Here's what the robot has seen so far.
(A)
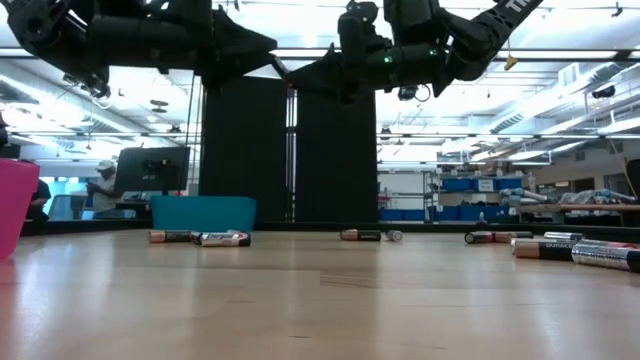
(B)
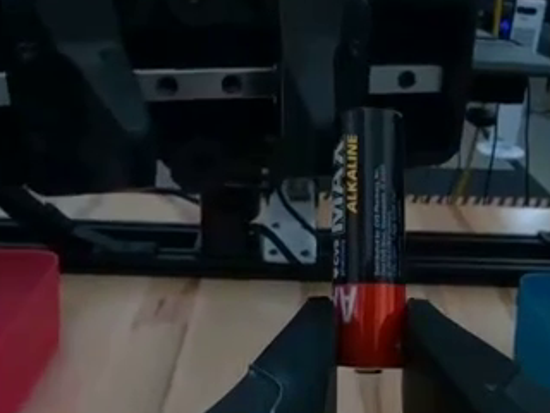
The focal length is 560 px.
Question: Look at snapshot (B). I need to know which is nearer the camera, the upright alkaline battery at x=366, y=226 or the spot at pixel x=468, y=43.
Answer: The upright alkaline battery at x=366, y=226.

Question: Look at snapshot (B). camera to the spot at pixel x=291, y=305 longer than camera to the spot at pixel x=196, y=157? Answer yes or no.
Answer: Yes.

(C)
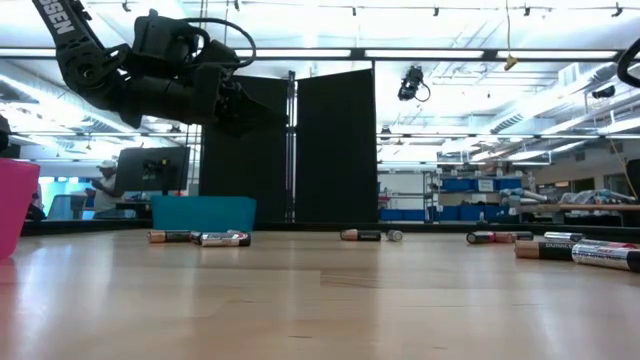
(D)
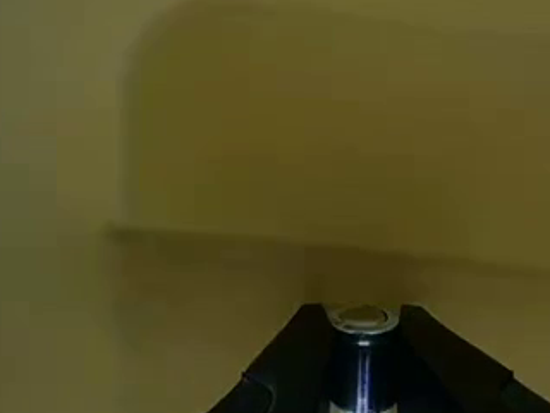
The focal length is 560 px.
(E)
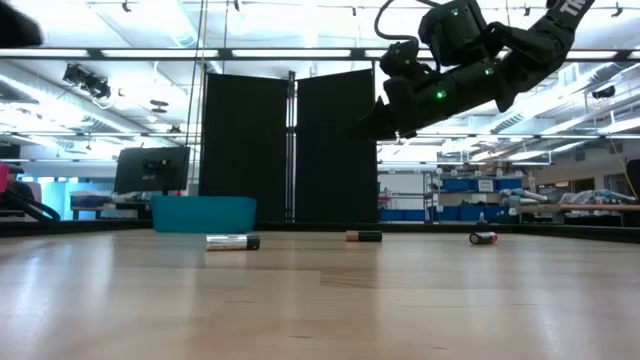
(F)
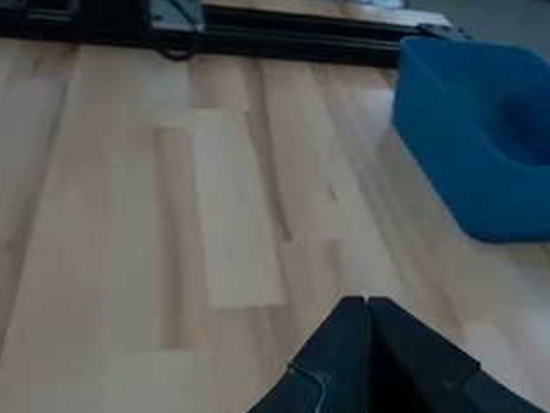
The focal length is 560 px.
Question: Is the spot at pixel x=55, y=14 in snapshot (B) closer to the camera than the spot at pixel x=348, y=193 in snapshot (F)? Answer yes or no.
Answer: Yes.

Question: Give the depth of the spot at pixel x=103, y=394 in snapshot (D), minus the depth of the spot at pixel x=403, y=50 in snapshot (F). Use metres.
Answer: -0.321 m.

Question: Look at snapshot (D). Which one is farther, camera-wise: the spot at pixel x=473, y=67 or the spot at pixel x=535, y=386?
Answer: The spot at pixel x=535, y=386.

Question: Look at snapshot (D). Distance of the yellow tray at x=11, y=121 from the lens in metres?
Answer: Approximately 0.096 m.

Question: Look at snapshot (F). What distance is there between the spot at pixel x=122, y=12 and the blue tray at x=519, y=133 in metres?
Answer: Approximately 0.360 m.

